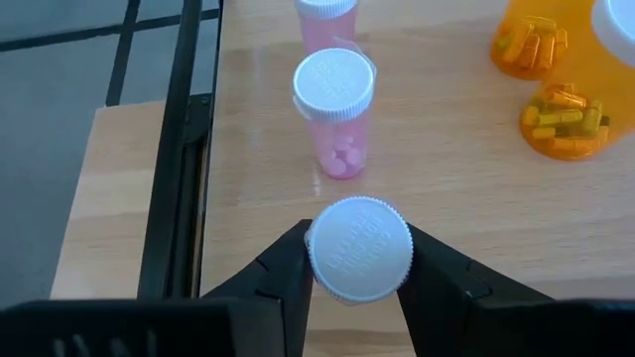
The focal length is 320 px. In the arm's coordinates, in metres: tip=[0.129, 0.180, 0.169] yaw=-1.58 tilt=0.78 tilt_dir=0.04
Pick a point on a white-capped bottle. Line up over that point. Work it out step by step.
White-capped bottle: at (357, 249)
Spot straight below the gripper: (350, 237)
Offset right in the picture ≈ 0.001 m
Offset up in the picture ≈ -0.009 m
Picture right, in the arm's axes = (cos(yaw), sin(yaw)) = (cos(-1.58), sin(-1.58)) = (-0.009, -1.000)
Picture up, in the arm's axes = (-sin(yaw), cos(yaw)) = (1.000, -0.009)
Move = offset right × picture right + offset up × picture up = 0.001 × (-0.009, -1.000) + (-0.009) × (1.000, -0.009) = (-0.009, -0.001) m
Target = tip + move = (0.129, 0.180) + (-0.009, -0.001) = (0.120, 0.179) m
Distance to move = √((-0.009)² + (-0.001)²) = 0.009 m
Already lined up (within 0.02 m)? 0.009 < 0.02, so yes
